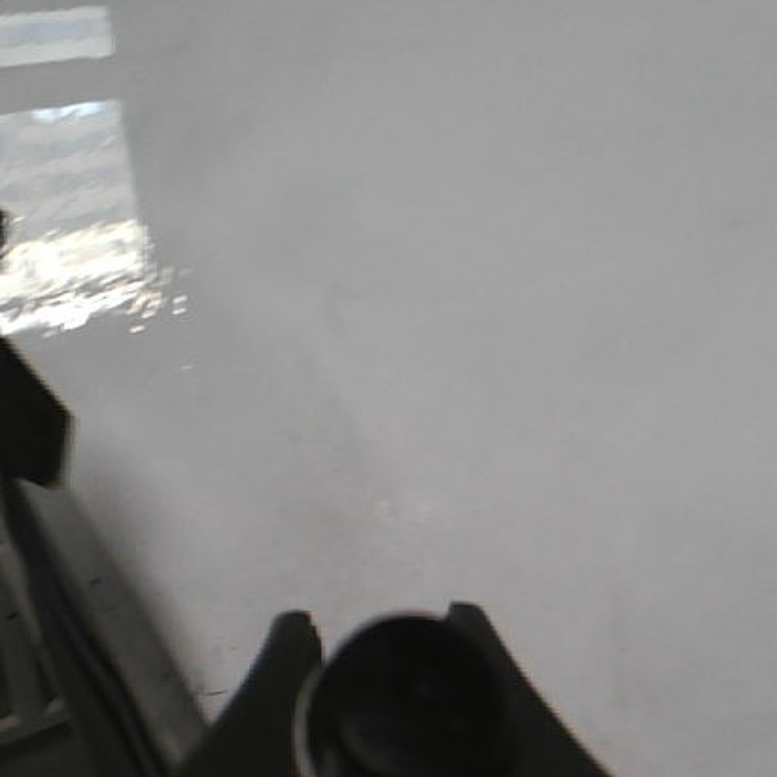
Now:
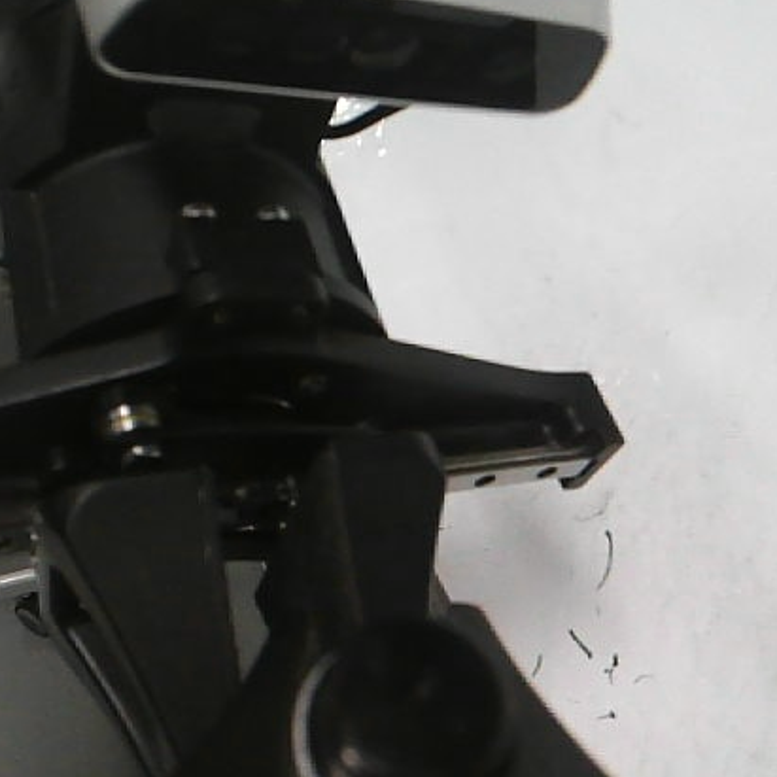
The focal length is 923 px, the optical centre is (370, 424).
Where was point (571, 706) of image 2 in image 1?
out of view
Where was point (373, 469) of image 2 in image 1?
moved
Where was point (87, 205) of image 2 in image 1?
out of view
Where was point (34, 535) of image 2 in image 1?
moved
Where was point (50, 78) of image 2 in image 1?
moved
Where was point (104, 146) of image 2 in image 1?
moved
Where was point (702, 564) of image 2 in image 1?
hidden
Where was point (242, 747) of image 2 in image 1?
on the gripper
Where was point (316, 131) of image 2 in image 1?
moved
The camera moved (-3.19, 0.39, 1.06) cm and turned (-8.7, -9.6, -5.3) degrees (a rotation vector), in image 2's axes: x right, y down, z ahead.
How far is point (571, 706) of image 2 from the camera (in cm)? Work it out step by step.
In image 1: out of view, so can't triangulate
Depth ≈ 27.7 cm
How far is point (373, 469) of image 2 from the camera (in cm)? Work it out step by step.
In image 1: it moved, so can't triangulate
Depth ≈ 14.2 cm
